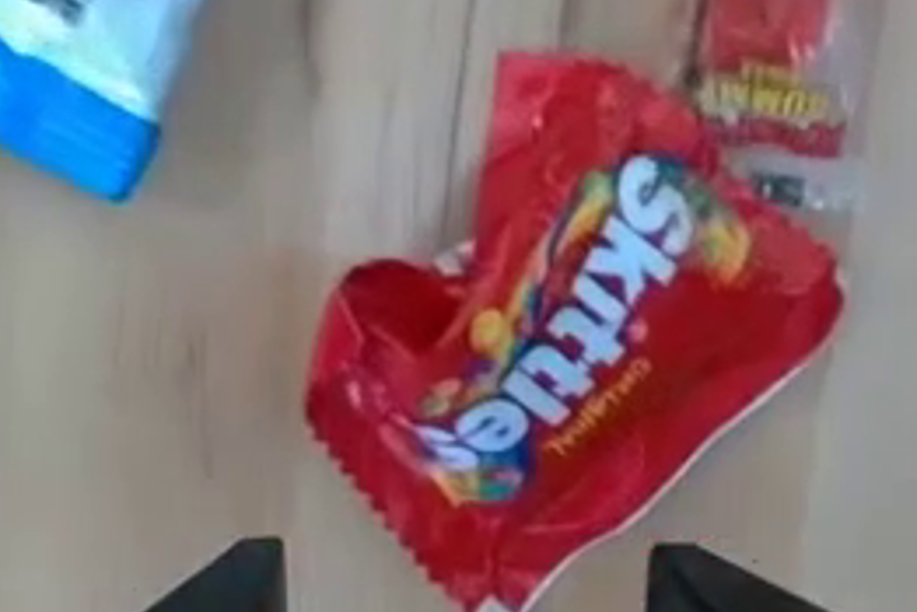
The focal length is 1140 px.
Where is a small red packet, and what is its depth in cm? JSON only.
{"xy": [526, 382], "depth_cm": 16.0}
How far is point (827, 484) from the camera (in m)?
0.19
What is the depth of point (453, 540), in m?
0.18
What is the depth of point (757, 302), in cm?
17.1
